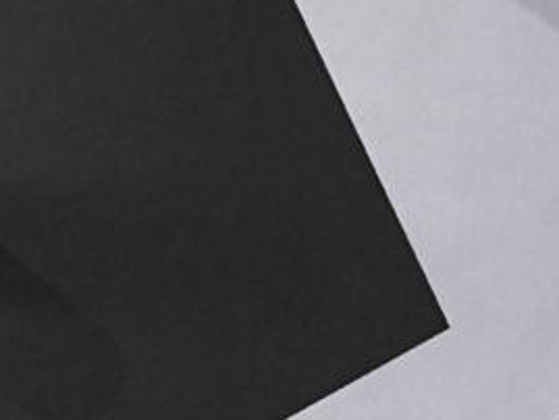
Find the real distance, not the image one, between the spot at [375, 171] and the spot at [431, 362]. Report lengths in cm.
14.1 centimetres
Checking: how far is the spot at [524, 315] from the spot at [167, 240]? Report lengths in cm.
25.8 centimetres
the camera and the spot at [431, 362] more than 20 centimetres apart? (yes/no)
Yes
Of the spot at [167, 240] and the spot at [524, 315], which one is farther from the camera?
The spot at [524, 315]
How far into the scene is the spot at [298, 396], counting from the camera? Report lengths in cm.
45.2 centimetres
